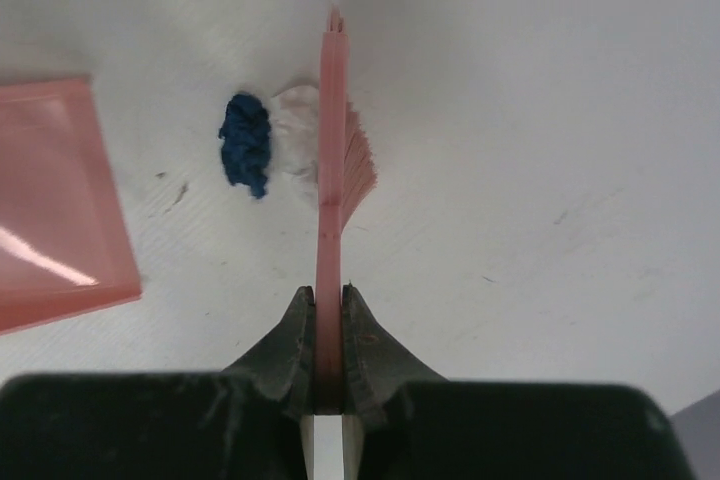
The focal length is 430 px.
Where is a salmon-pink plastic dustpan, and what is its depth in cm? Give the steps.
Position in the image: (22, 262)
Endpoints: (3, 87), (26, 325)
Size in pixels = sqrt((26 - 3)**2 + (325 - 87)**2) = 239 px
True size ~ 15.3 cm
Depth = focal length * true size / size in pixels = 430 * 15.3 / 239 = 27.5 cm
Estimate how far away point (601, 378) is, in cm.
39.7
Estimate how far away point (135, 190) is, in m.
0.271
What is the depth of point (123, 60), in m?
0.236
